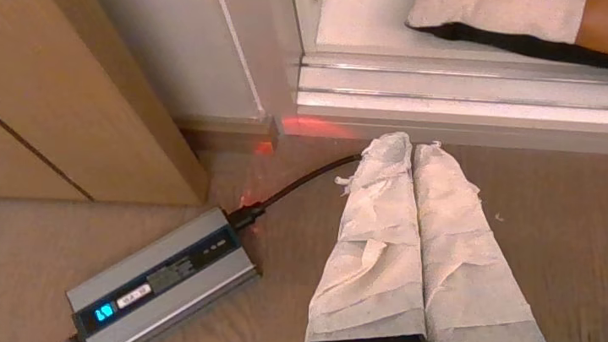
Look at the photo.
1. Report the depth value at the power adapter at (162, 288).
67.6 cm.
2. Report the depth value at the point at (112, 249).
76.2 cm.
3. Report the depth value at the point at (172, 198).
74.3 cm.
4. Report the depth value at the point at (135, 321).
66.3 cm.
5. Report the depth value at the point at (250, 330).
69.5 cm.
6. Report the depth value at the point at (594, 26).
63.5 cm.
